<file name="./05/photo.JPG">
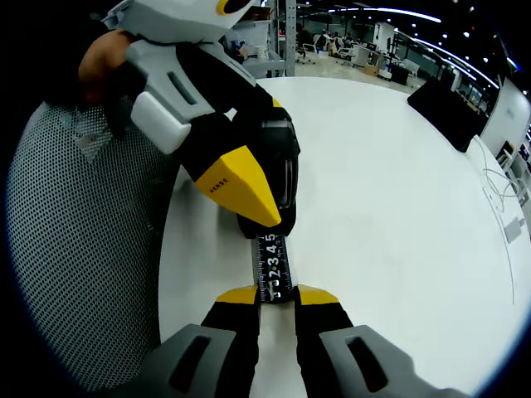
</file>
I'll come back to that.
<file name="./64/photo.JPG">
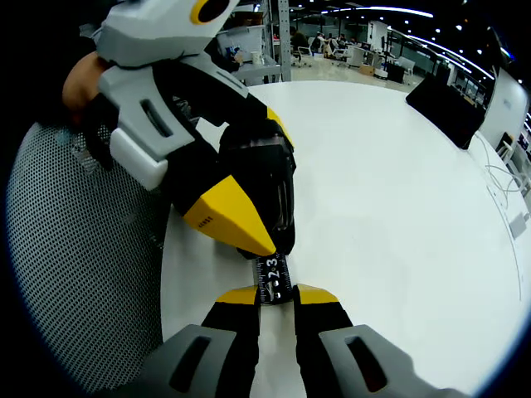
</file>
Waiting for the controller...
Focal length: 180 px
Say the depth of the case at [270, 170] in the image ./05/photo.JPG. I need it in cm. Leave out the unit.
10.5
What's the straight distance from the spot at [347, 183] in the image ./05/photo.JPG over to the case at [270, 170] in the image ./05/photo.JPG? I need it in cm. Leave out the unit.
10.9
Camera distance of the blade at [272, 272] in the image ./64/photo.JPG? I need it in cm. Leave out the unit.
11.9
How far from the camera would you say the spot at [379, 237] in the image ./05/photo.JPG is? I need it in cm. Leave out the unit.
14.0
